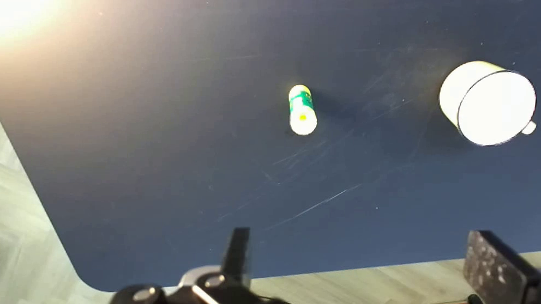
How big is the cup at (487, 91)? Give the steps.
Physical span ≈ 10.4 cm
Endpoints: (487, 62), (487, 145)
Apparent span = 145 - 62 = 83 px
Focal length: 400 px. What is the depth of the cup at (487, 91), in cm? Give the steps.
Distance from the camera = focal length × physical span / apparent span = 400 × 10.4 / 83 = 50.1 cm
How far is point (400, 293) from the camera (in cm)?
174.7
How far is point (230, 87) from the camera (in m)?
0.565
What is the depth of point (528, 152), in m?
0.616
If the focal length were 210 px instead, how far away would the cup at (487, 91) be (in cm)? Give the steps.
Distance from the camera = focal length × physical span / apparent span = 210 × 10.4 / 83 = 26.3 cm
